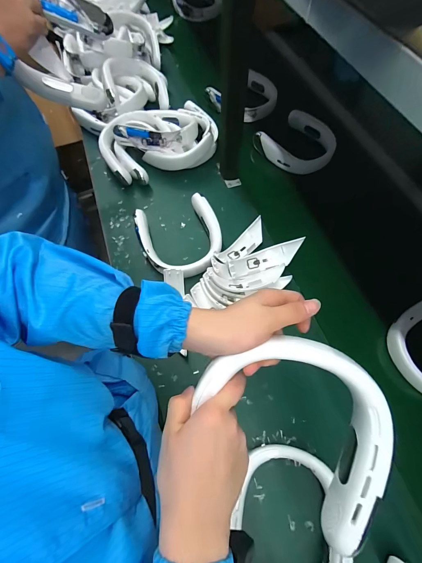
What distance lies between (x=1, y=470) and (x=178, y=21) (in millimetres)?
1558

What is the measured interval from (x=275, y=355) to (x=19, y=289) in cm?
24.1

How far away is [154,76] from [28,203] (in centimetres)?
63.5

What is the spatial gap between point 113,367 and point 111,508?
21.4cm

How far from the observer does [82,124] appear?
2.823 feet

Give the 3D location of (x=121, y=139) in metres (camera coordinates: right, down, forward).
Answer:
(-0.250, -0.396, 0.774)

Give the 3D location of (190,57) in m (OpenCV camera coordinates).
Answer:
(-0.076, -0.839, 1.037)

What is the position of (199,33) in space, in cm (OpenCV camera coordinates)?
(-4.6, -96.8, 108.3)

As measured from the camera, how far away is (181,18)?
3.806ft

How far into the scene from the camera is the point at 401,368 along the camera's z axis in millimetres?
551

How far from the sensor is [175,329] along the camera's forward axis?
254 millimetres

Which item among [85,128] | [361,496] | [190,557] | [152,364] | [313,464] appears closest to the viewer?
[190,557]

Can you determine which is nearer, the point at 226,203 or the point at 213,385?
the point at 213,385

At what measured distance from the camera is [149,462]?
0.328m

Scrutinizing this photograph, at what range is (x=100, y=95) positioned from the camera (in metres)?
0.612

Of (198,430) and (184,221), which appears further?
(184,221)

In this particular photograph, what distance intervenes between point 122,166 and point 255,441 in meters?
0.703

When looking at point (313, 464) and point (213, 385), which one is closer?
point (213, 385)

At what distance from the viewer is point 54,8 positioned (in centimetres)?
45.2

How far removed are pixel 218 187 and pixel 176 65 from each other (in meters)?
0.638

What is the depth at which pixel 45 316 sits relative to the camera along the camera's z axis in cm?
25.3

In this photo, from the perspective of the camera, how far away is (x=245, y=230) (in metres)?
0.688

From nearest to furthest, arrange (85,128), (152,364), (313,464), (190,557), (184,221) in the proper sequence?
(190,557) < (313,464) < (152,364) < (184,221) < (85,128)
